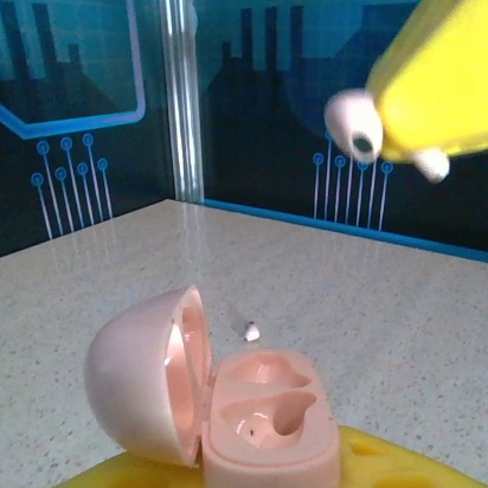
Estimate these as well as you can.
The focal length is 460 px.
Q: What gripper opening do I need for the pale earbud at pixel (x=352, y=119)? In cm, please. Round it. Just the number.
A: 1
